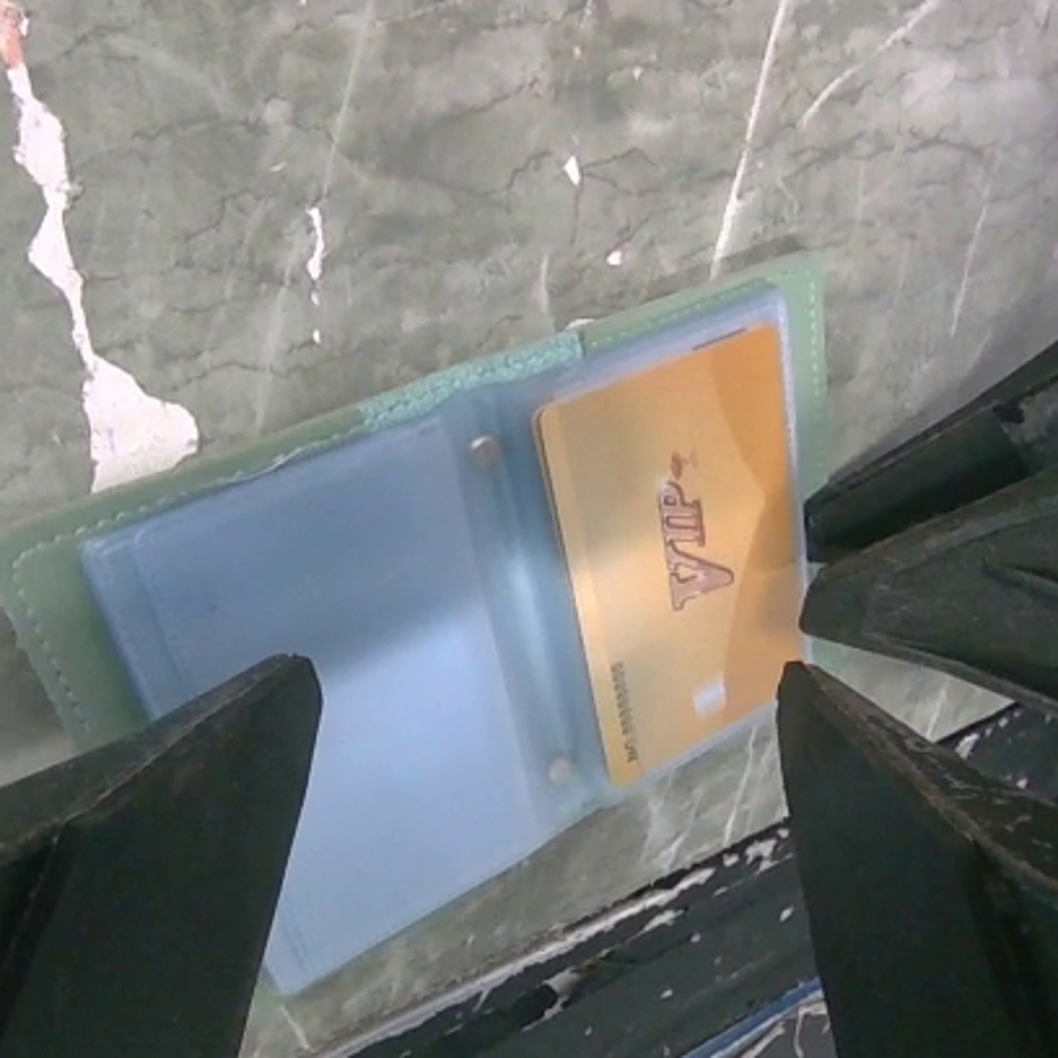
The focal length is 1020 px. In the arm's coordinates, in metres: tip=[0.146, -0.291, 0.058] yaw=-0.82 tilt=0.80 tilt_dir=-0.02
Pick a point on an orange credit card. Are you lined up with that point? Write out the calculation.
Orange credit card: pixel (670, 460)
Spot straight below the gripper: (455, 605)
Gap right in the image ≈ 0.042 m
Gap up in the image ≈ 0.022 m
Image right, in the arm's axes = (cos(yaw), sin(yaw)) = (cos(-0.82), sin(-0.82)) = (0.682, -0.731)
Image up, in the arm's axes = (-sin(yaw), cos(yaw)) = (0.731, 0.682)
Move = gap right × image right + gap up × image up = 0.042 × (0.682, -0.731) + 0.022 × (0.731, 0.682) = (0.045, -0.016) m
New position = tip + move = (0.146, -0.291) + (0.045, -0.016) = (0.191, -0.307) m
Length of the move = √(0.045² + (-0.016)²) = 0.048 m
Lined up (within 0.02 m)? 0.048 ≥ 0.02, so no
